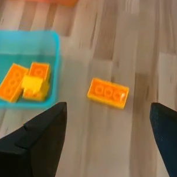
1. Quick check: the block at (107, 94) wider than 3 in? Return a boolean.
false
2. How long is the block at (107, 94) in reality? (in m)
approximately 0.067 m
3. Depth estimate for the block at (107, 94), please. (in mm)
approximately 325 mm
